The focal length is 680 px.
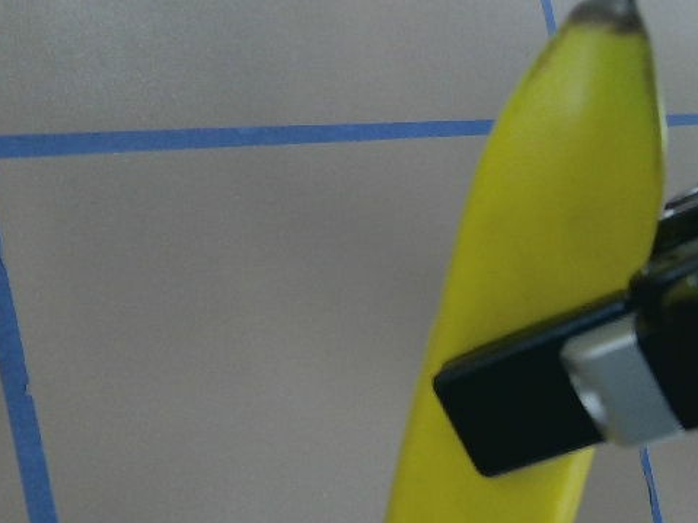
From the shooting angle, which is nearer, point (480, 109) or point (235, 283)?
point (235, 283)

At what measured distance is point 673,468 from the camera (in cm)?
50.9

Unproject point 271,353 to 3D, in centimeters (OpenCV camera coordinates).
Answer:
(-3.9, 4.7, 34.6)

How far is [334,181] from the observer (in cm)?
38.3

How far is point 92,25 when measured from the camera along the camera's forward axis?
0.325 metres

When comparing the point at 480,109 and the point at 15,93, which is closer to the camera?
the point at 15,93

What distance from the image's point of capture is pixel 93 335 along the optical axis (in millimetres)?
303

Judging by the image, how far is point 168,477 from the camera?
1.015ft

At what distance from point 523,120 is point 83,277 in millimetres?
238

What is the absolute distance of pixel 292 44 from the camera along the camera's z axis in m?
0.383

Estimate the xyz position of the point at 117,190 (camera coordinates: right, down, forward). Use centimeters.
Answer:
(-10.6, -3.3, 31.9)

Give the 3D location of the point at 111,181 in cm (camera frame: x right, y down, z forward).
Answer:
(-10.9, -3.7, 31.8)

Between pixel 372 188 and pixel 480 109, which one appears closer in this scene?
pixel 372 188

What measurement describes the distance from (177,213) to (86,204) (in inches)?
1.60

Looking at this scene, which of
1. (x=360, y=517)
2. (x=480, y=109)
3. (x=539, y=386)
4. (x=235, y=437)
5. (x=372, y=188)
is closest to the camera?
(x=539, y=386)

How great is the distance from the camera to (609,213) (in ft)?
0.395

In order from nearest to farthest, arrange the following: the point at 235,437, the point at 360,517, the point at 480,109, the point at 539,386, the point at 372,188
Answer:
the point at 539,386, the point at 235,437, the point at 360,517, the point at 372,188, the point at 480,109

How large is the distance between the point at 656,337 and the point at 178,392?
26.0cm

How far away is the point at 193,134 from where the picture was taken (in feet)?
1.124

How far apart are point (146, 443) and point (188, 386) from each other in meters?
0.031

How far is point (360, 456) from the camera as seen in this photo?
36.4 centimetres

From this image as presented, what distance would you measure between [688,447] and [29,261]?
489 mm
